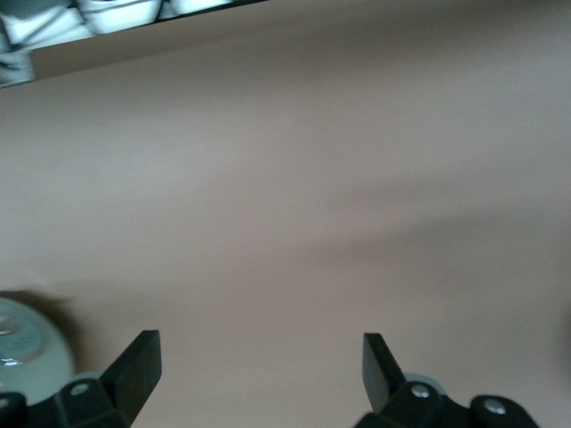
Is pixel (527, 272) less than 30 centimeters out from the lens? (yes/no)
No.
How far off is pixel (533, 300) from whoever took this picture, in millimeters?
Maybe 531 millimeters.
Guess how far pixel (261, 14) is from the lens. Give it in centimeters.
I'd estimate 47.3 centimeters.
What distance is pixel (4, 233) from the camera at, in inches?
I'd estimate 21.0 inches.
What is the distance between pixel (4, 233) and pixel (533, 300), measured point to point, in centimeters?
82.8 centimeters or so.
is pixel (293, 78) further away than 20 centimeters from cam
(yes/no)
Yes.
